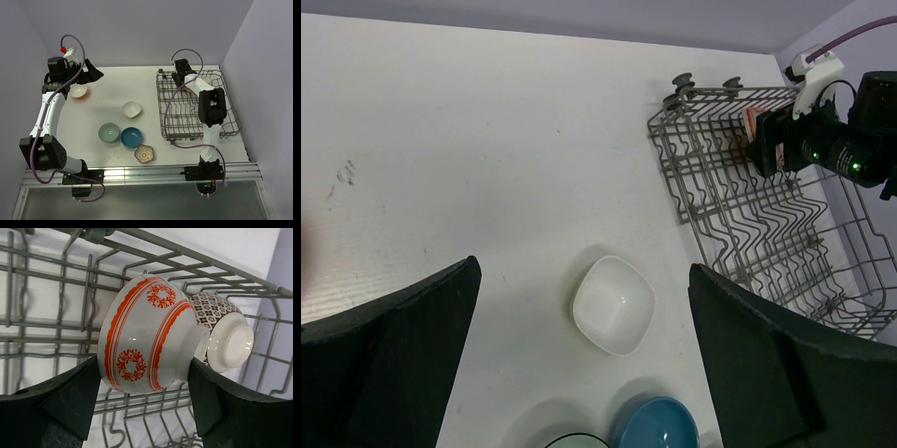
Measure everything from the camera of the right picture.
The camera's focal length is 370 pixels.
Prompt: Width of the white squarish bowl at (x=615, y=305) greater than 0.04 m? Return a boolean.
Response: true

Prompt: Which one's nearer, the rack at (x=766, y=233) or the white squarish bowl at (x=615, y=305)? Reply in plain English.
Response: The white squarish bowl is nearer.

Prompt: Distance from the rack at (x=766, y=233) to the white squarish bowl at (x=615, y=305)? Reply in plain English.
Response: 0.350 m or so.

